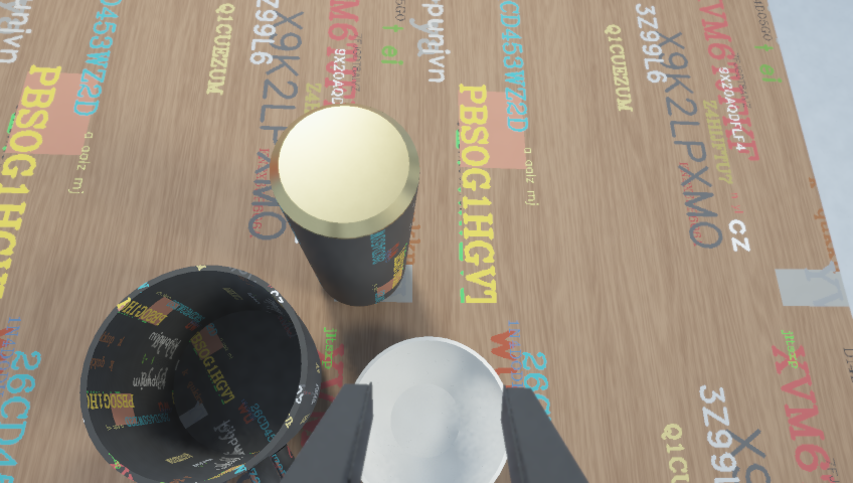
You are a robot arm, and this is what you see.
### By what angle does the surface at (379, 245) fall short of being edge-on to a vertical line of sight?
0 degrees

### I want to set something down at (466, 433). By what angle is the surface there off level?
38 degrees

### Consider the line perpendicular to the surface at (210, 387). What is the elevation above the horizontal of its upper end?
90 degrees

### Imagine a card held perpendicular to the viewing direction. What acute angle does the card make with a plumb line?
71 degrees

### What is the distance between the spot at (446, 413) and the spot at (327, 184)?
16.0 cm

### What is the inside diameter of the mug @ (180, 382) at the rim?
8.2 cm

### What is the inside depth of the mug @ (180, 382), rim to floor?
7.6 cm

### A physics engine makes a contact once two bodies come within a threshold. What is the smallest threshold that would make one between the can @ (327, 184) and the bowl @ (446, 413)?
2.8 cm

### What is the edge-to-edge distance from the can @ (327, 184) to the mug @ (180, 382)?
1.9 cm

